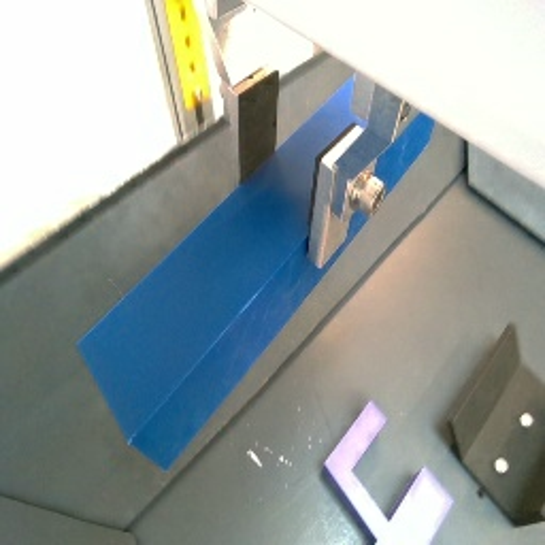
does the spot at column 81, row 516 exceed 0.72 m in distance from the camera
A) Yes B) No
B) No
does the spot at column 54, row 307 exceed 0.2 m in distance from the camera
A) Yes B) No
A) Yes
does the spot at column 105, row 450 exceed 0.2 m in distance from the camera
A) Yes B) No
A) Yes
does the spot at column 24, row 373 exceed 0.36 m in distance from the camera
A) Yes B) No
B) No
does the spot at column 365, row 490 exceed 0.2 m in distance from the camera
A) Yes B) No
A) Yes
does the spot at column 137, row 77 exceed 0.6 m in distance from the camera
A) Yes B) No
B) No
